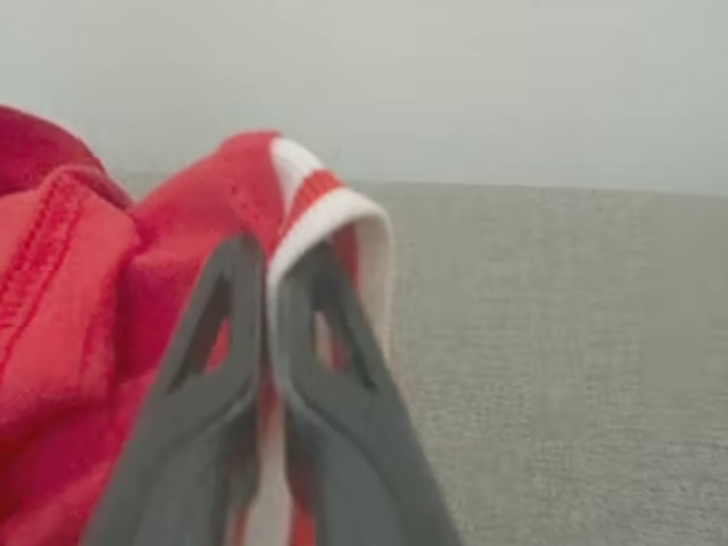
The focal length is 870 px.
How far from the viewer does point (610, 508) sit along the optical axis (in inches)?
8.92

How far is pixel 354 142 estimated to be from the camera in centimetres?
54.9

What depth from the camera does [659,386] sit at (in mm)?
266

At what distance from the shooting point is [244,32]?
52.3 cm

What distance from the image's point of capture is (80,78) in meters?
0.554

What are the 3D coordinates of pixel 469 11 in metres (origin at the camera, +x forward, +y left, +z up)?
(0.499, -0.060, 0.151)

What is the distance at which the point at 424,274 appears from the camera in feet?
1.050

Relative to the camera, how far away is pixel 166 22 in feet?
1.726

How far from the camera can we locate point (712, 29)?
48.4 cm

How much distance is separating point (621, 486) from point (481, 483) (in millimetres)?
36

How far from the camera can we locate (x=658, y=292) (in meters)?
0.309

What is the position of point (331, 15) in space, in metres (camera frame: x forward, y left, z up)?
(0.511, 0.019, 0.154)

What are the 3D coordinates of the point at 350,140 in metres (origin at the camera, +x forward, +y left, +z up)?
(0.548, 0.008, 0.085)
